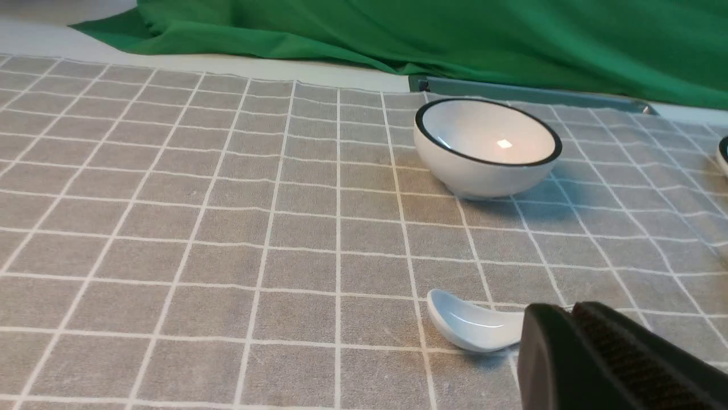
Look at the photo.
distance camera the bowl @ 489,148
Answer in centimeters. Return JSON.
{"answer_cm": 43.3}
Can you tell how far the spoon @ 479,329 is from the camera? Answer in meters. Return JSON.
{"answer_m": 0.287}
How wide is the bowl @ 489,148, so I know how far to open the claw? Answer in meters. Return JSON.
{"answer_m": 0.108}
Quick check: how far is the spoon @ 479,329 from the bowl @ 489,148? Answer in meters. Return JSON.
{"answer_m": 0.193}
